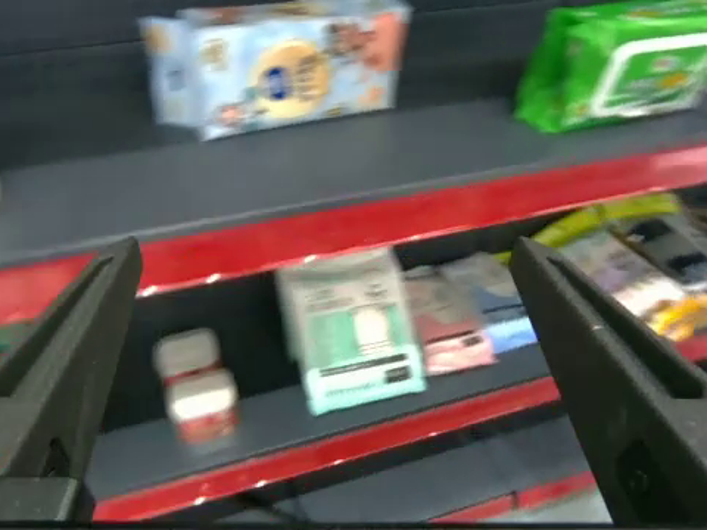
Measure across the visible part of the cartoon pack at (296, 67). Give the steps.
True size ~ 25.5 cm
Edges: (151, 77), (399, 60)
Size in pixels = sqrt((399 - 151)**2 + (77 - 60)**2) = 249 px
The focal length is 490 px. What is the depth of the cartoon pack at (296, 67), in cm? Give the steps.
Depth = focal length * true size / size in pixels = 490 * 25.5 / 249 = 50.2 cm
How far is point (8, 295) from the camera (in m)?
0.382
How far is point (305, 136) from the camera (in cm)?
50.4
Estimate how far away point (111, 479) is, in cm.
67.9
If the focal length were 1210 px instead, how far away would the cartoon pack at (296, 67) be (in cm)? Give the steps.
Depth = focal length * true size / size in pixels = 1210 * 25.5 / 249 = 123.9 cm
